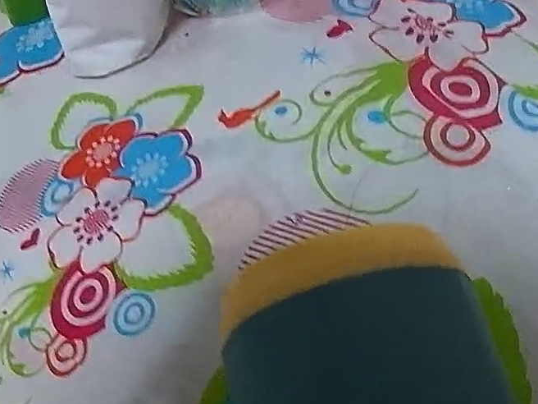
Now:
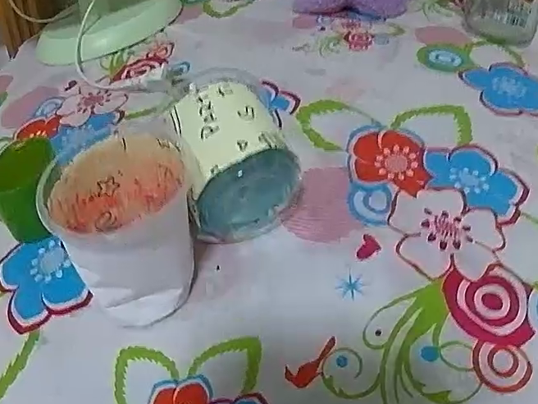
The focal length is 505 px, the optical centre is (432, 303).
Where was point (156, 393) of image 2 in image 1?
[88, 128]
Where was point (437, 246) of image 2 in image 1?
[413, 38]
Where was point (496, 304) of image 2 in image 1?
[464, 91]
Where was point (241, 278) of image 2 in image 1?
[206, 43]
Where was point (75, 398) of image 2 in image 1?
[15, 135]
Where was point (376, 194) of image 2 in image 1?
out of view
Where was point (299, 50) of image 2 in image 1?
out of view
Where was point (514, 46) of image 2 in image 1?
out of view
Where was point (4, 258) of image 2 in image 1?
out of view
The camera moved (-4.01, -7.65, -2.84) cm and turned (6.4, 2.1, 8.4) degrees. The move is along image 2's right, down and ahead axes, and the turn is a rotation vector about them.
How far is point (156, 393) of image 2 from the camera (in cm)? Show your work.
Same point in image 1: (88, 128)
Lens distortion: too large to triangulate
Depth by eye ≈ 20.6 cm
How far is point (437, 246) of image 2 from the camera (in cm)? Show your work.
Same point in image 1: (413, 38)
Lens distortion: too large to triangulate
Depth by eye ≈ 28.3 cm
